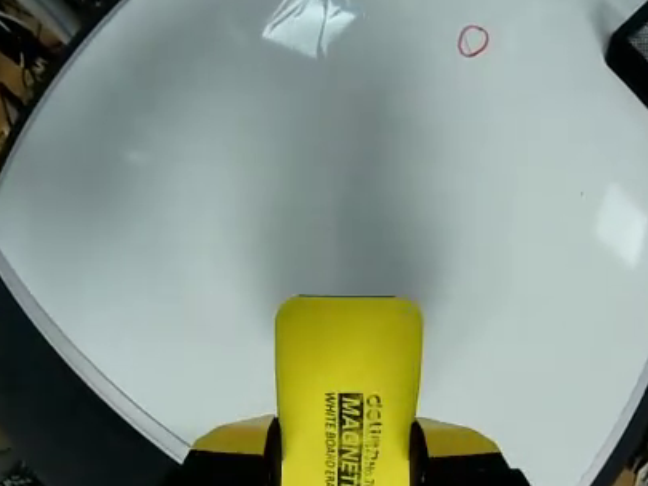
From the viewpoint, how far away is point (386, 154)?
7.52 inches

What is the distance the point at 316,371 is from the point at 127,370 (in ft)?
0.504

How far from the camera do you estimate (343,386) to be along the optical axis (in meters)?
0.101

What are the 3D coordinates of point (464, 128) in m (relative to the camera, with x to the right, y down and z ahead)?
(0.087, -0.074, 0.191)

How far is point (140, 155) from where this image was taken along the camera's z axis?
0.655 ft

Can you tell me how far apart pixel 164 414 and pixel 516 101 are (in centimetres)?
31.4

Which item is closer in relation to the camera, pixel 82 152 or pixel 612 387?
pixel 612 387

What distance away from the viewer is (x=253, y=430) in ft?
0.302

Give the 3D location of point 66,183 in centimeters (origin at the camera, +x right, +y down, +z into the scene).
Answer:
(-19.9, -5.2, 20.2)

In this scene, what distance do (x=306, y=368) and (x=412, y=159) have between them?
0.138m

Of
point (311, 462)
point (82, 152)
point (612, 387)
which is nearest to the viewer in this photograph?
point (311, 462)

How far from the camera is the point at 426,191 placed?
18.7cm

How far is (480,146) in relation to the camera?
0.621 feet

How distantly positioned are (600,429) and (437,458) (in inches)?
8.27

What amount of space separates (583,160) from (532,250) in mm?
88

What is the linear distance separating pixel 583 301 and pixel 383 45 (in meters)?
0.220

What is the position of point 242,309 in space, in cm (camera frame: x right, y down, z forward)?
(-4.6, 3.6, 18.3)

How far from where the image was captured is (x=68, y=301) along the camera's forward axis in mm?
190

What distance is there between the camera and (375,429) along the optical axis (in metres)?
0.097

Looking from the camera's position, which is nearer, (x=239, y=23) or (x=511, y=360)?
(x=511, y=360)

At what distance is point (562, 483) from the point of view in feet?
0.508

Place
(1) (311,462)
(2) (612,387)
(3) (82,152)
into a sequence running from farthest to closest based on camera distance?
(3) (82,152) → (2) (612,387) → (1) (311,462)
